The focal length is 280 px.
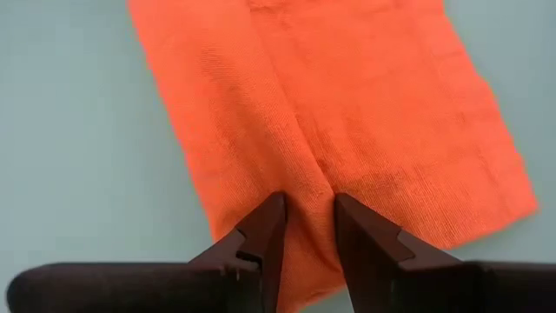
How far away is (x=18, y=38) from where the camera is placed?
13.9cm

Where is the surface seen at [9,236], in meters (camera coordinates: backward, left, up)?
(-0.127, 0.123, -0.036)

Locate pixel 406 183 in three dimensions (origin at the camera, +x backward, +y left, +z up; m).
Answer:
(-0.118, -0.053, -0.011)

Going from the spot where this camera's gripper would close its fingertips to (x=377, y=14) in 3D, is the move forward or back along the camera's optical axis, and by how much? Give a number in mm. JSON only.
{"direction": "forward", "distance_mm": 28}

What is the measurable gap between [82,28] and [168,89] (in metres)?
0.061

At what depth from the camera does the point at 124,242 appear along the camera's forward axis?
124 millimetres

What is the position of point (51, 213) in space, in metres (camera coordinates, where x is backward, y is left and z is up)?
(-0.128, 0.105, -0.025)

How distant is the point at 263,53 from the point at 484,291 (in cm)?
11.8

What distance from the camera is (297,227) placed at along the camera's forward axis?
0.108m

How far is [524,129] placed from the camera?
0.126 meters

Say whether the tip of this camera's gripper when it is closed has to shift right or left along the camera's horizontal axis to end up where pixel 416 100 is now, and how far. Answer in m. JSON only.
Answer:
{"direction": "right", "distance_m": 0.052}

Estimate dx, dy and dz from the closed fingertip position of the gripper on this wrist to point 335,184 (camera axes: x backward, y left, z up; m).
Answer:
(-0.009, -0.013, 0.007)

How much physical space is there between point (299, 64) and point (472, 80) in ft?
0.266

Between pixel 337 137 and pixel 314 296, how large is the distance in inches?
2.57

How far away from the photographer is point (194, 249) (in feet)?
0.403

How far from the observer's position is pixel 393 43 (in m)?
0.136

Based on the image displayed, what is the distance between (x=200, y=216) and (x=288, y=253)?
0.044m

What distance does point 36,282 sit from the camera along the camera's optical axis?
0.113 ft

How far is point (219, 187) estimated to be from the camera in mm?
116

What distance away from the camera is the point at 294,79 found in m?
0.132

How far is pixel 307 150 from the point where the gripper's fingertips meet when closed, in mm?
21

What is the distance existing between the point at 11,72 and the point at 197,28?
0.097 metres
